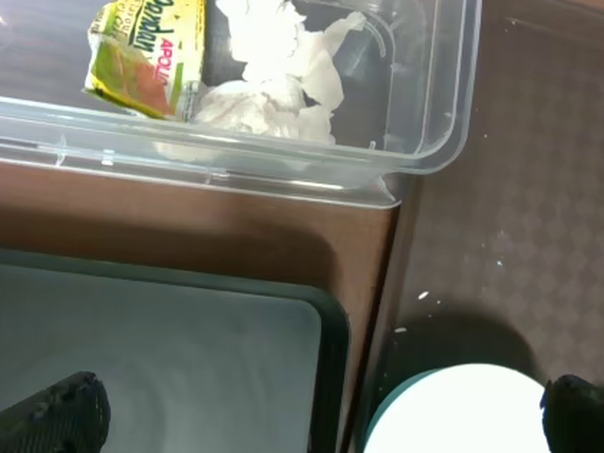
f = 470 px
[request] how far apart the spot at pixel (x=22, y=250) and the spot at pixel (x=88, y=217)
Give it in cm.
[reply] 4.0 centimeters
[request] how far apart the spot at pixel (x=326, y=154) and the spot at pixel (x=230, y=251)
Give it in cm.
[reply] 11.6 centimeters
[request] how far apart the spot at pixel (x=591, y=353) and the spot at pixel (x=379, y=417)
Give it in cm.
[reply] 15.2 centimeters
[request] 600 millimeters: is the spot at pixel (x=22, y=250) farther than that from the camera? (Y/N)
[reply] N
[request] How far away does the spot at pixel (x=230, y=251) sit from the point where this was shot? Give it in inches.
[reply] 10.9 inches
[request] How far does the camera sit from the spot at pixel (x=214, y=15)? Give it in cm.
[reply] 28.0 centimeters
